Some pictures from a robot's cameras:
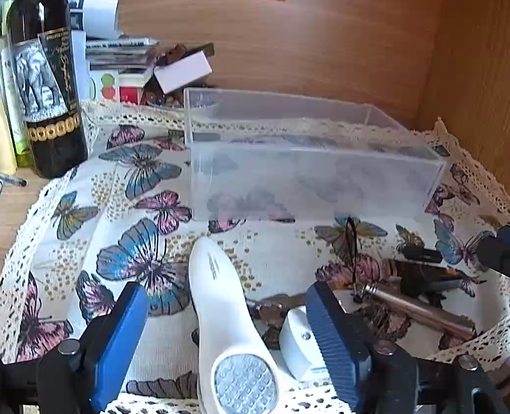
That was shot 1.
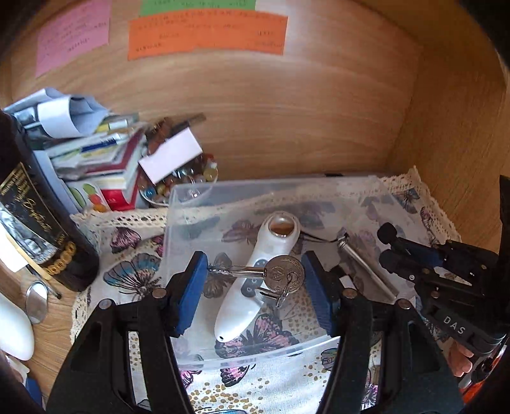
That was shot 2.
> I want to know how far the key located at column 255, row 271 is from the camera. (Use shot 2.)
About 12 centimetres.
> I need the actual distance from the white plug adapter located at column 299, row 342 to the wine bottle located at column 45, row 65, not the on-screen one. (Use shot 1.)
Best guess: 32 centimetres.
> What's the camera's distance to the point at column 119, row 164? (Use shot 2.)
About 16 centimetres.
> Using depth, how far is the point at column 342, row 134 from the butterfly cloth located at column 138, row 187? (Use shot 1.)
Roughly 30 centimetres.
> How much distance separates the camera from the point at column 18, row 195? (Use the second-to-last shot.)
26 centimetres or so.
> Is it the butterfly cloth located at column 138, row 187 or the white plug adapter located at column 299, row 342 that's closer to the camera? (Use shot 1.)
The white plug adapter is the nearer one.
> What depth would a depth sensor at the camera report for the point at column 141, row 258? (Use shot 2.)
I'd say 19 centimetres.
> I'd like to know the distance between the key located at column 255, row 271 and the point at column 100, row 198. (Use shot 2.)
About 18 centimetres apart.
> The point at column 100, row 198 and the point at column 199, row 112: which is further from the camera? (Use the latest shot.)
The point at column 199, row 112 sits farther back.
